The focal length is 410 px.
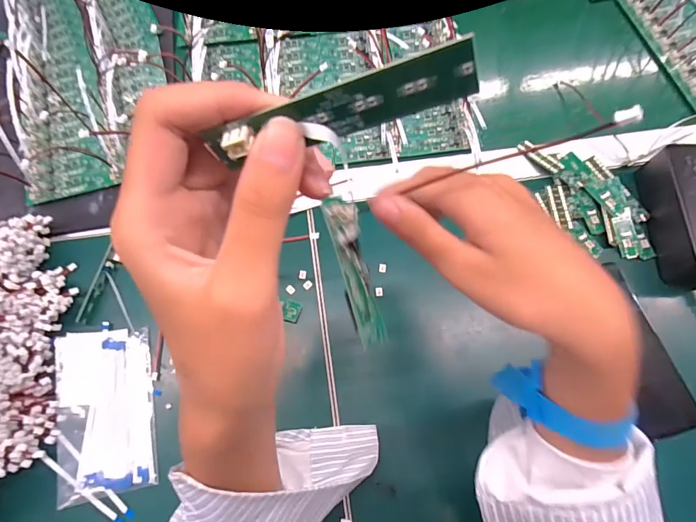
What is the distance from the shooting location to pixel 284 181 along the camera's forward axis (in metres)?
0.12

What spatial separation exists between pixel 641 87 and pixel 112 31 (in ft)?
2.18

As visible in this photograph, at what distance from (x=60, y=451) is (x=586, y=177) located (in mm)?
561

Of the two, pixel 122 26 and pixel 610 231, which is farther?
pixel 122 26

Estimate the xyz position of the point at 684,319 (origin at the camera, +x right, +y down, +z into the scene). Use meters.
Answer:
(0.327, 0.057, 0.404)

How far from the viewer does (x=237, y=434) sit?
16.8 cm

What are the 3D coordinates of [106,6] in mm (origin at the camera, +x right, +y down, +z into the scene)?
(-316, -332, 521)

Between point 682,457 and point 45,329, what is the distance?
63.0 cm

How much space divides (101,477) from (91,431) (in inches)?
1.58

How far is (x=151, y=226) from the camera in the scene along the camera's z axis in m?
0.13

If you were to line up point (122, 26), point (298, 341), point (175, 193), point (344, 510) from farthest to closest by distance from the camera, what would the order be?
point (122, 26)
point (298, 341)
point (344, 510)
point (175, 193)

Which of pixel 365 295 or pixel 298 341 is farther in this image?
pixel 298 341

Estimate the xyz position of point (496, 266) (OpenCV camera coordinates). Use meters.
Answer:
(0.068, 0.002, 0.187)

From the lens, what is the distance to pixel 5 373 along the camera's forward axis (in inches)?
13.29

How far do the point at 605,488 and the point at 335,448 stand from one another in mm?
182

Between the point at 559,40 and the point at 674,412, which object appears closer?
the point at 674,412

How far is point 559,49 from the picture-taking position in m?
0.63

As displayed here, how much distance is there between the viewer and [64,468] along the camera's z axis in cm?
33.9

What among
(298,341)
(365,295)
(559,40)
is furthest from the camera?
(559,40)

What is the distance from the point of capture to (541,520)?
0.792 feet

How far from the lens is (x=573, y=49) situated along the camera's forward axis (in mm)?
607

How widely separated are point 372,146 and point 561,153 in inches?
8.09

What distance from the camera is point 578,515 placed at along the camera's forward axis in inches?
9.09
